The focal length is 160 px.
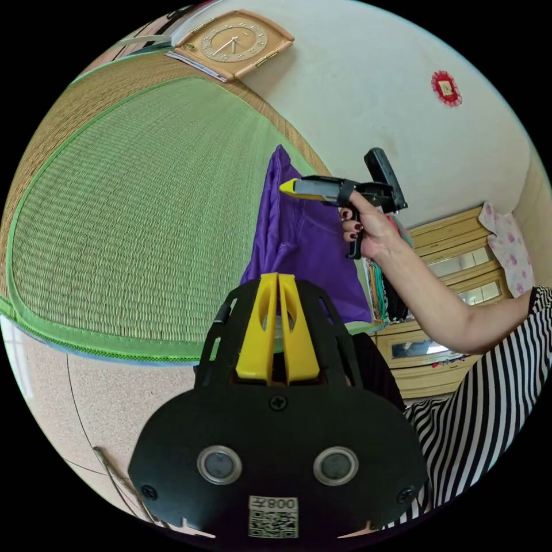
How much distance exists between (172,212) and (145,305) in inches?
3.90

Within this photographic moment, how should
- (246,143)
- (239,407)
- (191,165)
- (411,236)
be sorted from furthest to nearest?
(411,236) > (246,143) > (191,165) > (239,407)

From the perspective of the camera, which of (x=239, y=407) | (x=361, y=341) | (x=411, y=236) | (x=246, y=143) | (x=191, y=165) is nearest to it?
(x=239, y=407)

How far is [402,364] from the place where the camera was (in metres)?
1.194

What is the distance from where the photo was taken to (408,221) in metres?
1.277

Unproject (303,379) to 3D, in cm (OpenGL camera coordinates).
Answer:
(1.1, -4.1, -6.0)

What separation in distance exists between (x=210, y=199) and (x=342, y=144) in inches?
36.01

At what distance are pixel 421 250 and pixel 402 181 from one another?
804mm

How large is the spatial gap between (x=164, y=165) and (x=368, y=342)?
0.670 meters

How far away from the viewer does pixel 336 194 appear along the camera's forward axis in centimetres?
20.4

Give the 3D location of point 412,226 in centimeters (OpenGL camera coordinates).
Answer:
(149.9, 60.0, -136.4)

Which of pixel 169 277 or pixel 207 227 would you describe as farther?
pixel 207 227

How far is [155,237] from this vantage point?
12.3 cm

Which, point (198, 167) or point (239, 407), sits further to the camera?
point (198, 167)

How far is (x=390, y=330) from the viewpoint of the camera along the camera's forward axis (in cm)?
139.2

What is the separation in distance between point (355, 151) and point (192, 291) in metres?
1.071

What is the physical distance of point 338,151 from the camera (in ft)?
2.317

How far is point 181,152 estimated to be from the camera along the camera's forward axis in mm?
157

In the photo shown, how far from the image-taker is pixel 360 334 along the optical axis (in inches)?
19.94

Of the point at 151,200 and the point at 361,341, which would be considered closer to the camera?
the point at 151,200

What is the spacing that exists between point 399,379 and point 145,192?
79.62 inches

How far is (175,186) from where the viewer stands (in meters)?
0.146

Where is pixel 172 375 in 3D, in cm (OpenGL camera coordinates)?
(-40.3, -36.1, -47.1)
